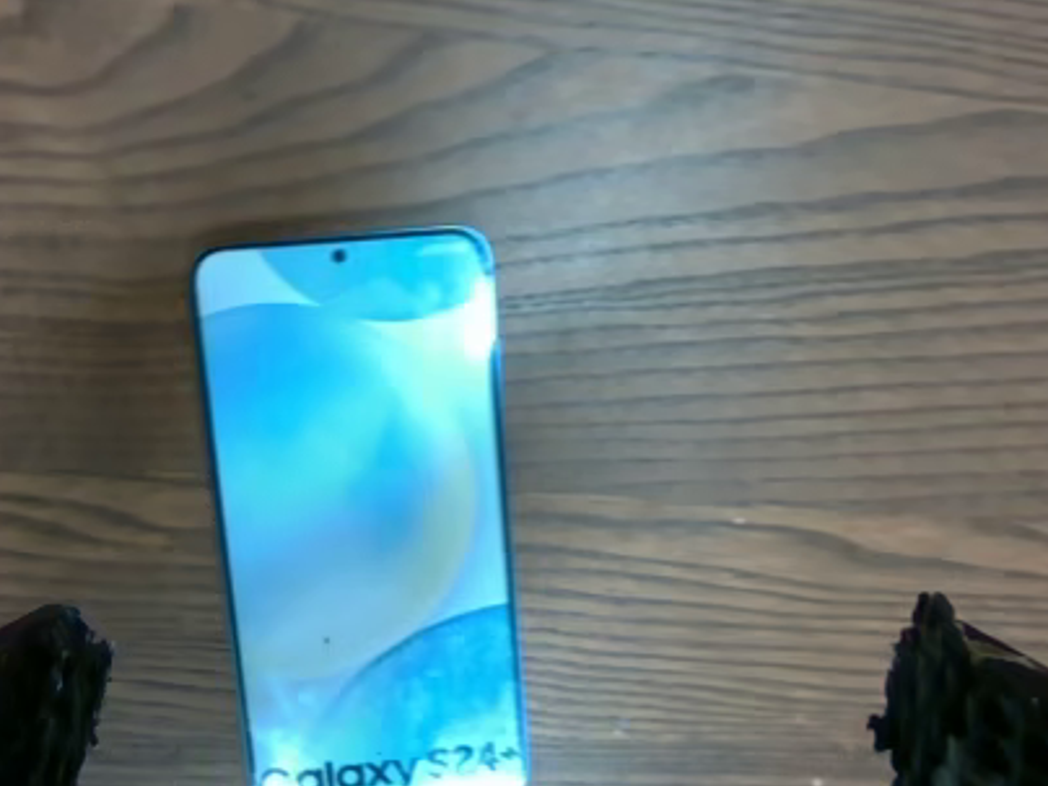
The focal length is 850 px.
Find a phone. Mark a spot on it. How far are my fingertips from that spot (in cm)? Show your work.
Where the fingertips would meet: at (498, 655), depth: about 9.5 cm
Phone: at (341, 320), depth: about 21.4 cm
Forward = object depth - fingertip depth = 21.4 - 9.5 = 11.9 cm
Right of the fingertips: about -4.1 cm
Down from the fingertips: about -4.3 cm
Straight-line distance = sqrt(forward^2 + right^2 + down^2) = sqrt(11.9^2 + (-4.1)^2 + (-4.3)^2) = 13.3 cm
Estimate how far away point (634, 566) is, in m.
0.241
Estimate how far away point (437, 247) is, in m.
0.215
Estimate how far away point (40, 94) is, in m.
0.211
